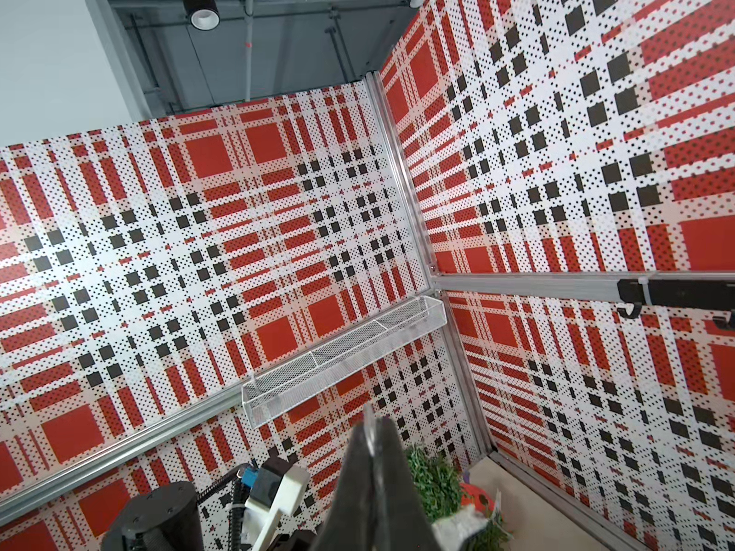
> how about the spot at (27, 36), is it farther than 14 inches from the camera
Yes
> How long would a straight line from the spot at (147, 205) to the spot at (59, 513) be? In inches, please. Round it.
20 inches
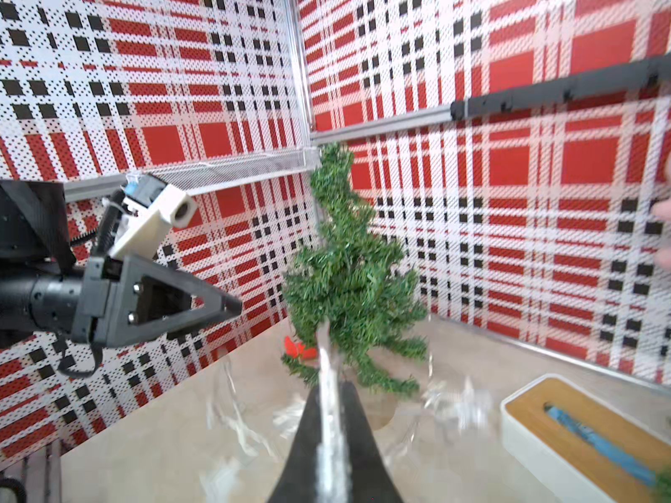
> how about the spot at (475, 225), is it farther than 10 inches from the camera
Yes
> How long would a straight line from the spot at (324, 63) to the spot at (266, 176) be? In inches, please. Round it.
13 inches
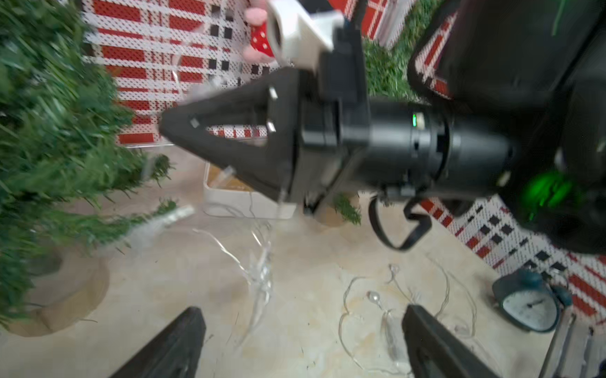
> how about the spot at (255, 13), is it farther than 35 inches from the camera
No
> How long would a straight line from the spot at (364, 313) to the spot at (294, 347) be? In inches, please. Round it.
5 inches
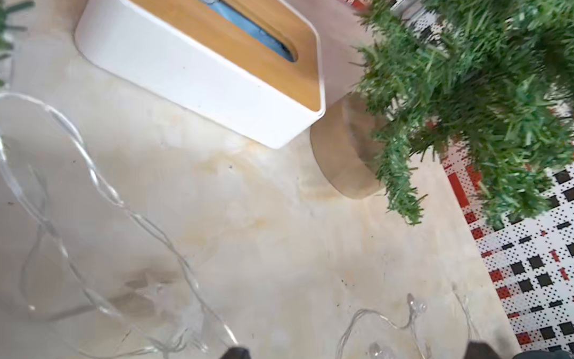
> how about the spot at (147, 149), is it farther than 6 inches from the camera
Yes
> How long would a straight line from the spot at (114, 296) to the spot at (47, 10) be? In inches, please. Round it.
7 inches
